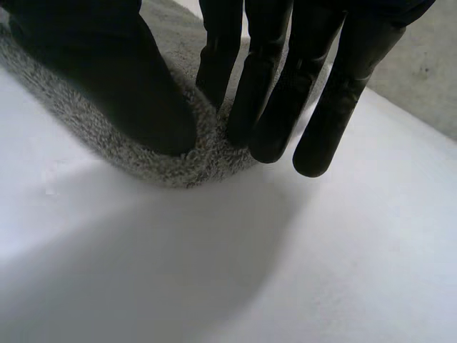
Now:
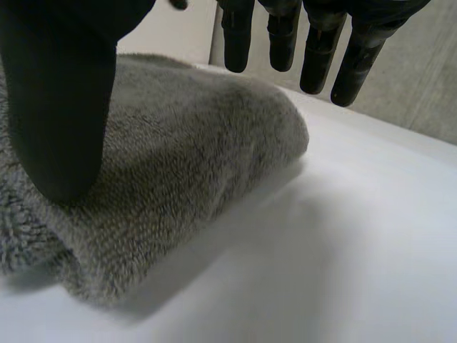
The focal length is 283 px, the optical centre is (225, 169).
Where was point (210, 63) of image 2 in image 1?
out of view
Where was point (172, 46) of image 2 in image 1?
out of view
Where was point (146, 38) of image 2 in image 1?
out of view
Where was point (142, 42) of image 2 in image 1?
out of view
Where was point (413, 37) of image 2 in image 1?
out of view
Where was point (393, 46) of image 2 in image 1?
out of view
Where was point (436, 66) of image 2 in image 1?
out of view
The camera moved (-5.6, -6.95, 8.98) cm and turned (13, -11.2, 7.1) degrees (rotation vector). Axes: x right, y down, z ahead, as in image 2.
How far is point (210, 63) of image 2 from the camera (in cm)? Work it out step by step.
In image 1: out of view, so can't triangulate
Depth ≈ 85.3 cm
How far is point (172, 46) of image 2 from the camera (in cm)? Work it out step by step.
In image 1: out of view, so can't triangulate
Depth ≈ 74.3 cm
